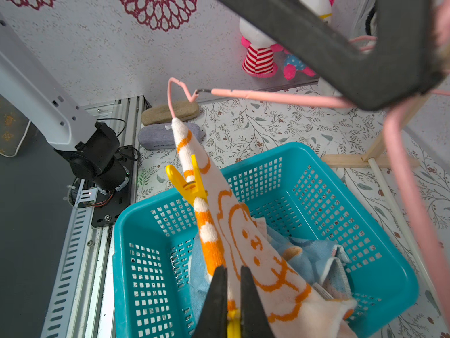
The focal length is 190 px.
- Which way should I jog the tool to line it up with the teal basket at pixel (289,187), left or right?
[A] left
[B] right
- B
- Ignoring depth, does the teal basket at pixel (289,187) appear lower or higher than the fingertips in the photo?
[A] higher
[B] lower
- A
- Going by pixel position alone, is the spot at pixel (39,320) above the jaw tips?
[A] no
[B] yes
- A
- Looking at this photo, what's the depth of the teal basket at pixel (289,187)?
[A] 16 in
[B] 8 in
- A
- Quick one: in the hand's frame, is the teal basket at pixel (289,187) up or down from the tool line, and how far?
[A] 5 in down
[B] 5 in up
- A
